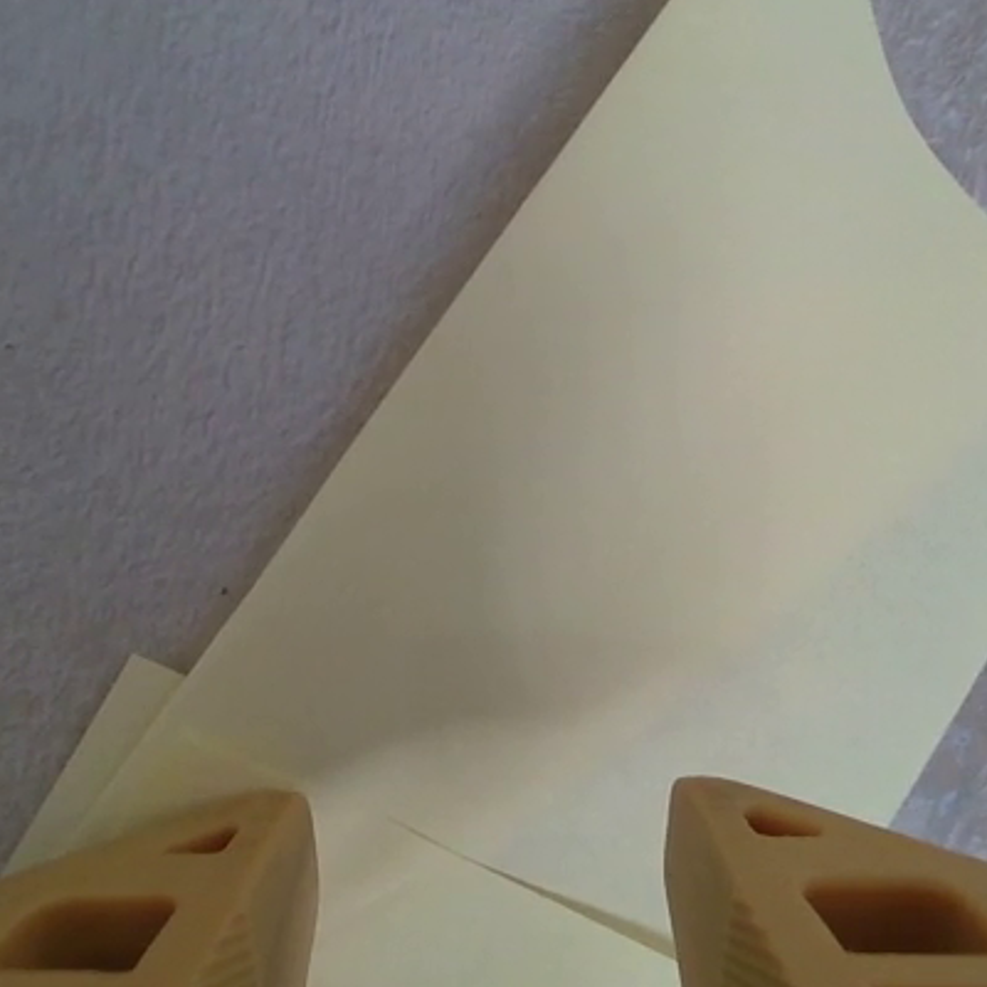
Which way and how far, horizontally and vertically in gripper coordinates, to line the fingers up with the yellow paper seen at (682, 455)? right: 23 millimetres, up: 25 millimetres
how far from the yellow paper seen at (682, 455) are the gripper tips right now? 46 millimetres
